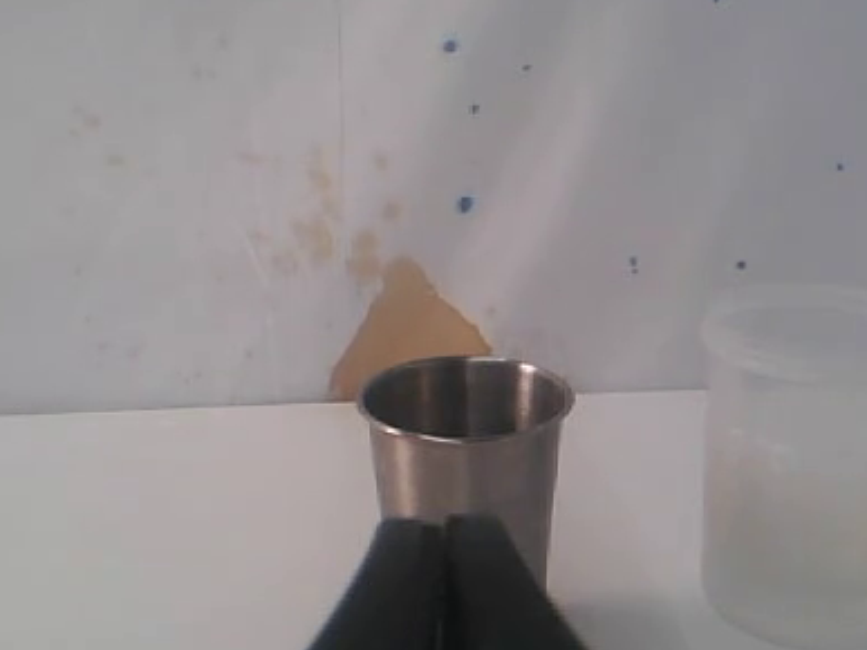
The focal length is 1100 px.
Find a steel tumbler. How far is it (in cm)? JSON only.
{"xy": [469, 467], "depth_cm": 40.4}
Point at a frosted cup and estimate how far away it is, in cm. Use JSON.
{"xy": [818, 467], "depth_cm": 44.4}
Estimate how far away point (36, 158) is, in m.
0.692
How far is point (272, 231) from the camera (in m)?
0.711
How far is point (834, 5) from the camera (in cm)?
67.9
